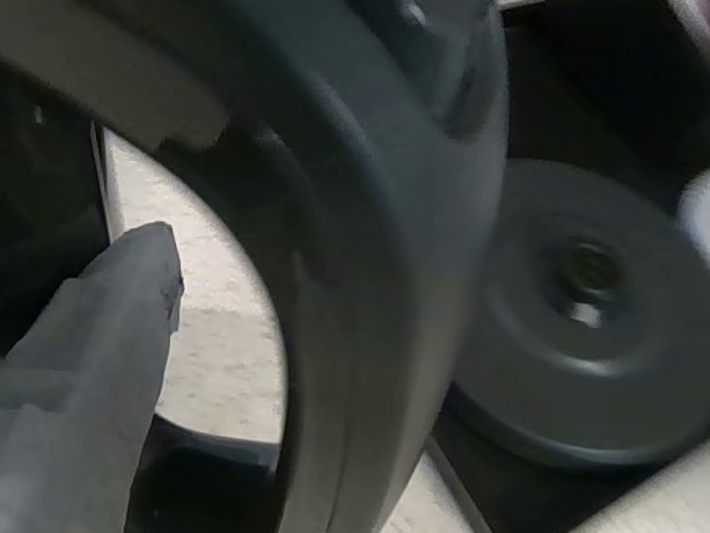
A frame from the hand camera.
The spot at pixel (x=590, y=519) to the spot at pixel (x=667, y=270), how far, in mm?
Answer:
109 millimeters
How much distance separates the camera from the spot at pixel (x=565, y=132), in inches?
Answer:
14.4 inches
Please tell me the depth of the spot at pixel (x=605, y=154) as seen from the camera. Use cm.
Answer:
36.2 centimeters
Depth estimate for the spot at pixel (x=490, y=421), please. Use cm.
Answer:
25.6 centimeters
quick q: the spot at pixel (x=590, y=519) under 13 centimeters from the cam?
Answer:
No
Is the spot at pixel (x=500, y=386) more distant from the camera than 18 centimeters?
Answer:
Yes
